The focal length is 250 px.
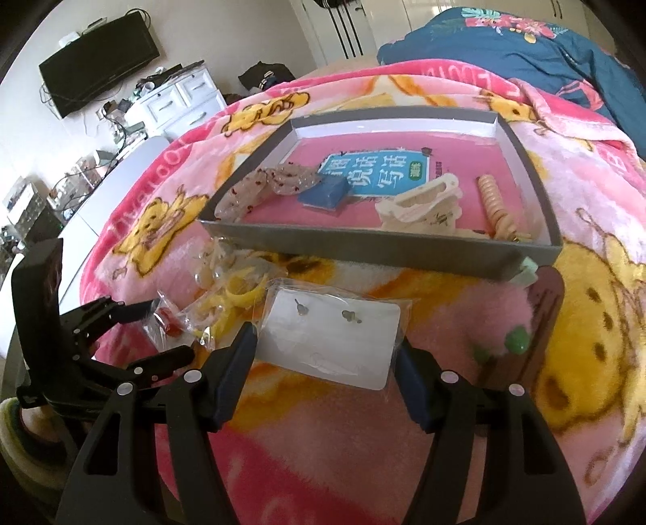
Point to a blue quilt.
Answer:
(525, 45)

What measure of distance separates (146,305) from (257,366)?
0.14m

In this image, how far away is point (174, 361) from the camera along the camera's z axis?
148mm

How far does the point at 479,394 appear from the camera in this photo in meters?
0.06

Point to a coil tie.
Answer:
[497, 202]

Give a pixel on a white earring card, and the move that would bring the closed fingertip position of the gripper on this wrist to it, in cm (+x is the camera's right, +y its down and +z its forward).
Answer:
[329, 339], offset (0.3, -0.4, -2.5)

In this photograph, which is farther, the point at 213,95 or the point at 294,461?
the point at 213,95

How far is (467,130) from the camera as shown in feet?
0.80

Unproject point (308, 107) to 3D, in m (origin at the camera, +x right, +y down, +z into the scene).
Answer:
(-0.028, -0.349, 0.467)

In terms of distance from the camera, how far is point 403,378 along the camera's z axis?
3.44 inches

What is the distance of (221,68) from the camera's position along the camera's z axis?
4.834 ft

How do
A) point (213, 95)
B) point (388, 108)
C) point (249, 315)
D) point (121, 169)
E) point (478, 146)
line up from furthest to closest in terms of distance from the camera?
point (213, 95)
point (121, 169)
point (388, 108)
point (478, 146)
point (249, 315)

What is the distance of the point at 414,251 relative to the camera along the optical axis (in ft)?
0.49

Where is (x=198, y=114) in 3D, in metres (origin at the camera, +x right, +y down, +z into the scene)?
(-0.745, -0.918, 1.165)

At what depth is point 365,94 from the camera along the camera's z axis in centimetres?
43.4

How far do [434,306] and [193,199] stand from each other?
14.20 inches

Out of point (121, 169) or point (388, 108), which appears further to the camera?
point (121, 169)

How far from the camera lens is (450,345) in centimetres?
12.2

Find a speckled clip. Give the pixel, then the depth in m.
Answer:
(267, 186), 0.210 m

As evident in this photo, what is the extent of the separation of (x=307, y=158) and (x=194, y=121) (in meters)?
1.34

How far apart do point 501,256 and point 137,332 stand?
0.32 meters
